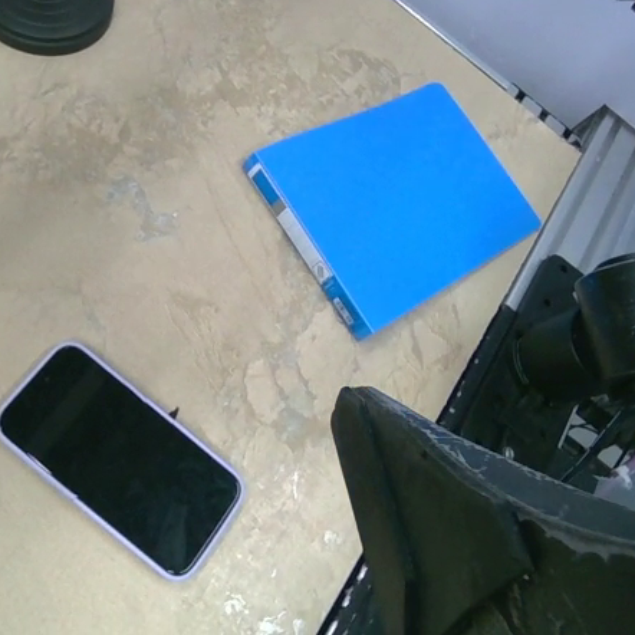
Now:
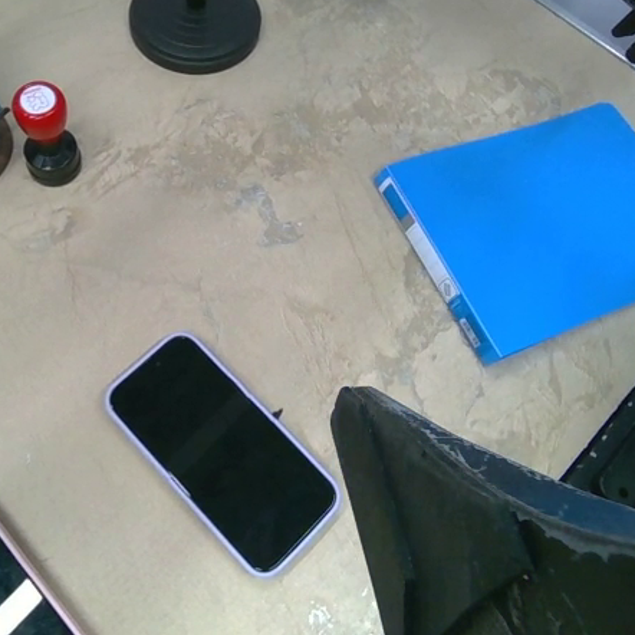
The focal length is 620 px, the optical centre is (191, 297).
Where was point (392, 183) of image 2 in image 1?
[262, 168]
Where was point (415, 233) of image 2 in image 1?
[287, 218]
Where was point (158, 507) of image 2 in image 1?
[65, 529]
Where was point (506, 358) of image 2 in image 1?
[376, 332]
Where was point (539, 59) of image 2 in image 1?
[379, 40]
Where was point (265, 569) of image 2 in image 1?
[180, 571]
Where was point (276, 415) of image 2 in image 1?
[173, 415]
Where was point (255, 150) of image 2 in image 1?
[121, 138]
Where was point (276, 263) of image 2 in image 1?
[156, 258]
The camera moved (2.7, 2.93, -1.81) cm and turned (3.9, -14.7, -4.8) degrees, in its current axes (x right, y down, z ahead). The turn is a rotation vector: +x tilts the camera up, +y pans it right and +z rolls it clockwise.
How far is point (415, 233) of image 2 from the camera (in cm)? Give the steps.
Same point in image 1: (287, 218)
Lens distortion: small
Corrected for the turn = (287, 218) rotated by (-3.9, 14.7, 4.8) degrees = (464, 272)
Shift in x = 464 − 415 = 49 px
Pixels from centre = 464 − 191 = 273 px
Depth = (focal length × move right − pixels from centre × move ahead) / shift = (620 × 2.7 − 273 × (-1.81)) / 49 = (1674 − (-494.13)) / 49 = 2168.13 / 49 = 44.2 cm
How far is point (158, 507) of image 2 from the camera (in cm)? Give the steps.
Same point in image 1: (65, 529)
Lens distortion: small
Corrected for the turn = (65, 529) rotated by (-3.9, 14.7, 4.8) degrees = (204, 568)
Shift in y = 568 − 507 = 61 px
Pixels from centre = 568 − 297 = 271 px
Depth = (focal length × move down − pixels from centre × move ahead) / shift = (620 × 2.93 − 271 × (-1.81)) / 61 = (1816.6 − (-490.51)) / 61 = 2307.11 / 61 = 37.8 cm
